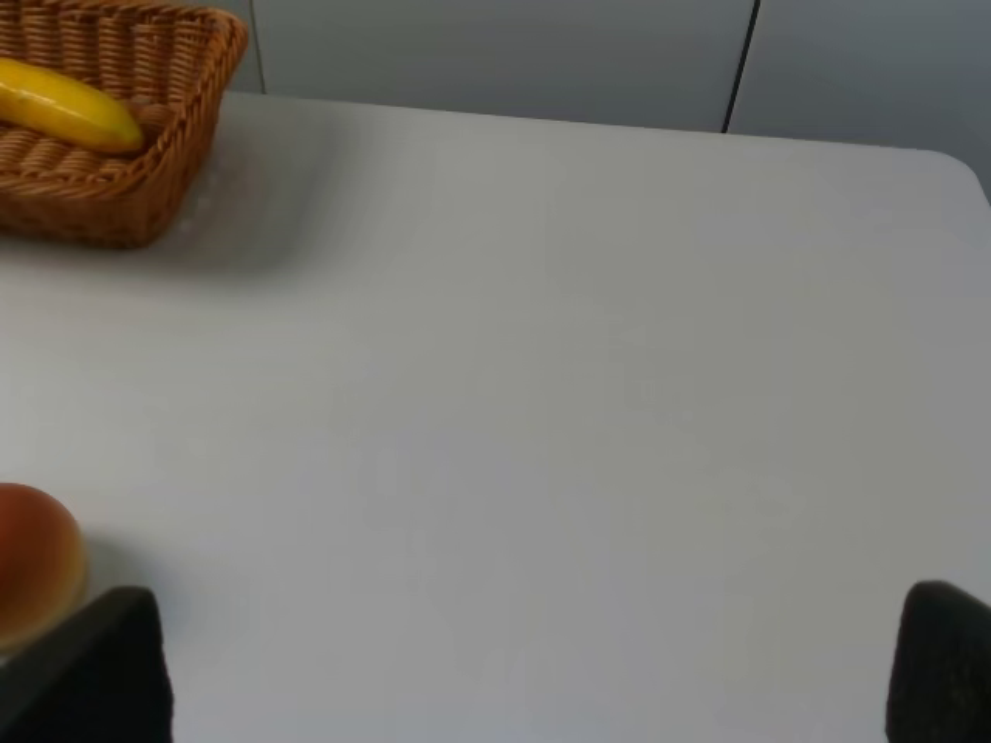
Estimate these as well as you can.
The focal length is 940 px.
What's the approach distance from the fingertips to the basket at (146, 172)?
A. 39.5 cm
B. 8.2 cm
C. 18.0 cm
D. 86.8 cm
A.

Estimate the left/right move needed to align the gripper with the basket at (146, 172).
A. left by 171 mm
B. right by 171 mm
A.

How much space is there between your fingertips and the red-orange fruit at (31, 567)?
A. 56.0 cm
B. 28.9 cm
B.

